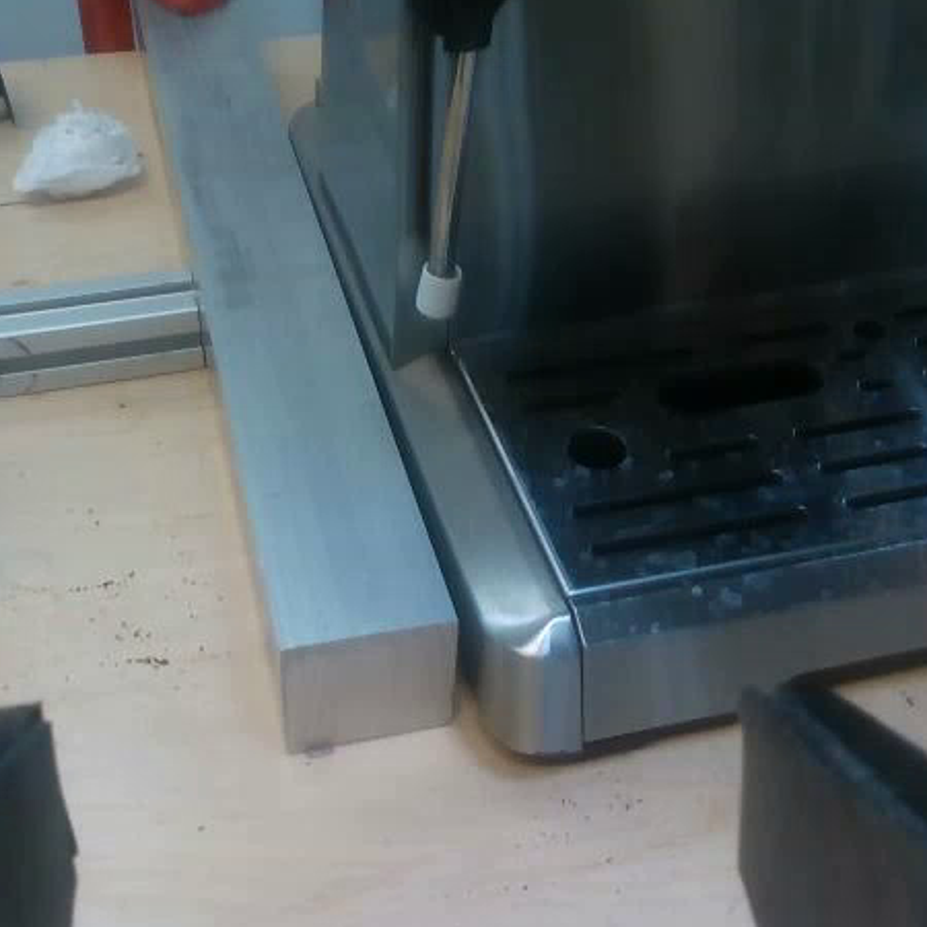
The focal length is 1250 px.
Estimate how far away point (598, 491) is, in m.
0.369
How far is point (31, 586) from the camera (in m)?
0.416
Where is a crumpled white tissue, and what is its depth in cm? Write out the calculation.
Location: (77, 155)
Opposite edges: (25, 152), (141, 152)
Apparent span = 141 - 25 = 116 px
Real span ~ 5.1 cm
Distance from the camera = focal length * real span / apparent span = 1250 * 5.1 / 116 = 55.0 cm
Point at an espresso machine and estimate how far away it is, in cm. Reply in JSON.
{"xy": [676, 287], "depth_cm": 42.3}
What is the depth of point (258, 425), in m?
0.397
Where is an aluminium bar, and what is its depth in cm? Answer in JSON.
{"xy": [295, 429], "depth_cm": 39.6}
